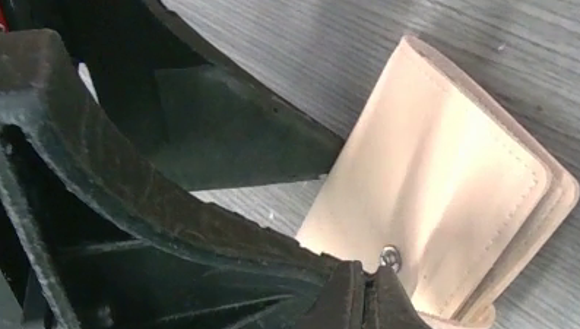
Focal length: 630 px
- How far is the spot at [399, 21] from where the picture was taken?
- 21.1 cm.
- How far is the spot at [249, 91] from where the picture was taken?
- 20.4 cm.
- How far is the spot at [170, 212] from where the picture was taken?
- 12.9 cm.
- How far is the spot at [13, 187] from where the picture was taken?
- 10.8 cm.
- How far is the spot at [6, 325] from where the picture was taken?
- 15.0 cm.
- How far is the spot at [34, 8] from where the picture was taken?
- 15.3 cm.
